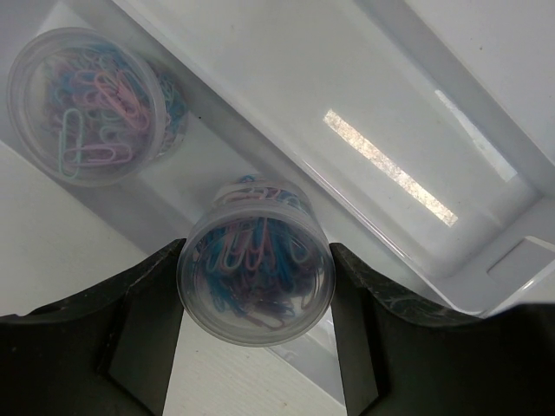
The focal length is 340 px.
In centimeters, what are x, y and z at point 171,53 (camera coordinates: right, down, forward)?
(-5.1, -8.1, 17.3)

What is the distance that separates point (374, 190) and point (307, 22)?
94 millimetres

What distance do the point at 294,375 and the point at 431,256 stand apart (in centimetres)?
11.9

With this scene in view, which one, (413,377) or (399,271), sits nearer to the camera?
(413,377)

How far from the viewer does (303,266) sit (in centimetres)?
13.0

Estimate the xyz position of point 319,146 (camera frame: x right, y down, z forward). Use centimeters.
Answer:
(2.6, -3.5, 18.5)

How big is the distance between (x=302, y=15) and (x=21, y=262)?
21.7 cm

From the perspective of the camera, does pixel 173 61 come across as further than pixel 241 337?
Yes

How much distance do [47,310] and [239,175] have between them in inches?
5.09

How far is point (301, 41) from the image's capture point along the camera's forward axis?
0.561 ft

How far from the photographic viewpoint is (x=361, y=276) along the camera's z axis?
3.94 inches

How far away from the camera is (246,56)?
0.568 ft

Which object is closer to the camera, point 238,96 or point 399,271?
point 238,96

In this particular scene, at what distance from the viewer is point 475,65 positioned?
6.83 inches

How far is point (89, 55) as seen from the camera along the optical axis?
5.32 inches

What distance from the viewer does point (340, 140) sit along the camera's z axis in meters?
0.184

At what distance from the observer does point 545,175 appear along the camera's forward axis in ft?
0.576

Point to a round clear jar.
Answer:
(256, 299)
